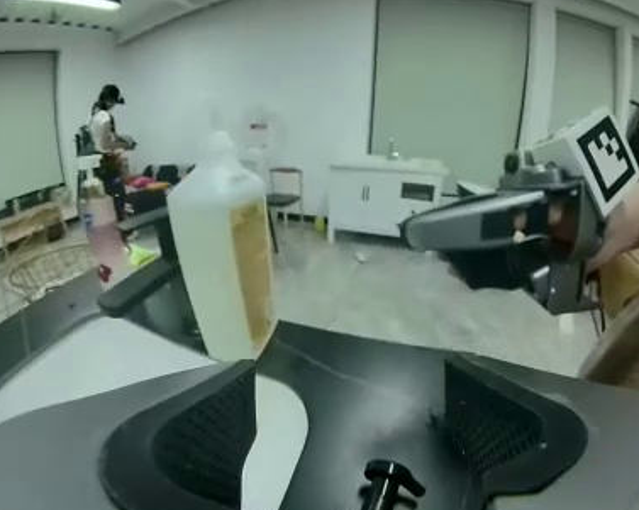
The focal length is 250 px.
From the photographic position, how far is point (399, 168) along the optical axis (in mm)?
2109

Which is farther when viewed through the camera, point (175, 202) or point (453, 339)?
point (453, 339)

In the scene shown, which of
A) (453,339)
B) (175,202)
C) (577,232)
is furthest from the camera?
(453,339)

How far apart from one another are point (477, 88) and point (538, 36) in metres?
0.895

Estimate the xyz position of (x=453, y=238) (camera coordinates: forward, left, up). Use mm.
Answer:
(159, -90, 11)

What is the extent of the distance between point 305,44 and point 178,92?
1933 mm

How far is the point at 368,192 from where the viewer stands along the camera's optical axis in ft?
7.543

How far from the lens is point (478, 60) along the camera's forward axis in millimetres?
1902

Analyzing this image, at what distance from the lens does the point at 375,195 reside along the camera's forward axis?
2.287 metres

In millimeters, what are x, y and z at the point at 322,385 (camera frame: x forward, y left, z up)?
(290, -2, -155)

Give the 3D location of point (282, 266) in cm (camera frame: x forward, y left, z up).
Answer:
(219.2, 31.8, -10.2)

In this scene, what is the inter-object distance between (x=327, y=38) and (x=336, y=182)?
5.500 ft

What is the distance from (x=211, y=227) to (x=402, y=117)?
279.5cm

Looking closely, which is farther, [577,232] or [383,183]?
[383,183]

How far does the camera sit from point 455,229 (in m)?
0.156

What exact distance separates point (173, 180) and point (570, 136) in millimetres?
4238

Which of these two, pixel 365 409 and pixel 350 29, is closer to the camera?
pixel 365 409

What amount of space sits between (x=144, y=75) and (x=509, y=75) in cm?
490.2

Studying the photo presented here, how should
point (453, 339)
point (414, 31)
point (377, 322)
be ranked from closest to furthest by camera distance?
point (453, 339) < point (377, 322) < point (414, 31)

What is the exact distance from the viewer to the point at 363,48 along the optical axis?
220.5 centimetres

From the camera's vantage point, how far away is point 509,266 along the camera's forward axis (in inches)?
7.27

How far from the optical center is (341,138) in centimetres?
266.6

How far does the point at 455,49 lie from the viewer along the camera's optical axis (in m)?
1.944
